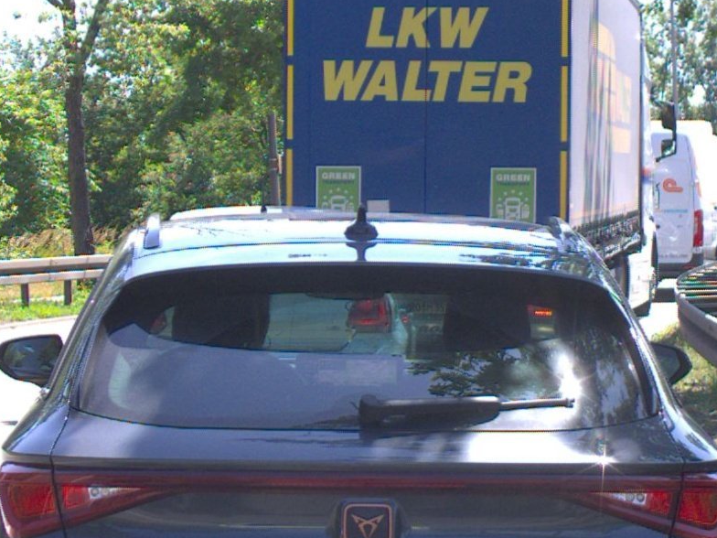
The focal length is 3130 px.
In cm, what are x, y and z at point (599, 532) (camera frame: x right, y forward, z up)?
(45, 595, -49)

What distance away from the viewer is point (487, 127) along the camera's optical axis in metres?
27.6

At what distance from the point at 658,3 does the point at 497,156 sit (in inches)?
412

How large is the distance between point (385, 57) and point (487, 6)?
3.32 feet

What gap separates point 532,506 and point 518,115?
2174cm

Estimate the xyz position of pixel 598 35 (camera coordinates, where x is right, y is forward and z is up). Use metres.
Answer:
(2.08, 27.22, 2.01)

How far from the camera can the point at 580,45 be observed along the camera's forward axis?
2732cm

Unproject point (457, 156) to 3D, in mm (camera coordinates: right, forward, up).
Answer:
(874, 27654, 991)

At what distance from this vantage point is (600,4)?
89.3ft

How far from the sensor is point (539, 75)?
90.3 ft

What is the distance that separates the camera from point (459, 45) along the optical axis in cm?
2760

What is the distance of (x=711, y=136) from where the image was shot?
48.7 metres

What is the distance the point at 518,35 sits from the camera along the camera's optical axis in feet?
90.4

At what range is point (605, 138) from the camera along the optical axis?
2811cm

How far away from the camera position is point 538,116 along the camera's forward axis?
90.3 ft
